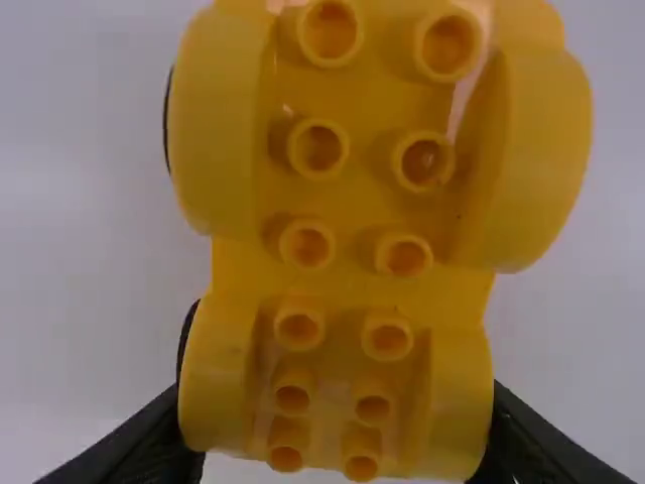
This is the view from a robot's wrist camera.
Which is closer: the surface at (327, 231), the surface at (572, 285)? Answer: surface at (327, 231)
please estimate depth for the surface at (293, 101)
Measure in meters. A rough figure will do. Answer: 0.06
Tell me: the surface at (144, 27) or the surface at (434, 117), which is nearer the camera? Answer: surface at (434, 117)
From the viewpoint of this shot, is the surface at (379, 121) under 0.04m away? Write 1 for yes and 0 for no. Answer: 0
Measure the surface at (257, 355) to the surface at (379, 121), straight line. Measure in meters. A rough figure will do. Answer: 0.05
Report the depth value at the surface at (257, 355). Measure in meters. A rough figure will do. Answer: 0.07
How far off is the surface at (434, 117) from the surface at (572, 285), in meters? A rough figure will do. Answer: 0.09
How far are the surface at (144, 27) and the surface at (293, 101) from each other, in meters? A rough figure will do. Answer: 0.09
